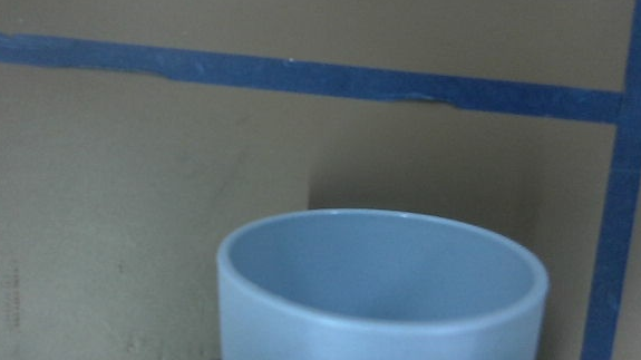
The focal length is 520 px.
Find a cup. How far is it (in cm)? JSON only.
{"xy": [381, 329], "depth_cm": 10.0}
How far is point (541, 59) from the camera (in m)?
0.16
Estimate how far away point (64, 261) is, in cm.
17.0
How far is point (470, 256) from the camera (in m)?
0.16
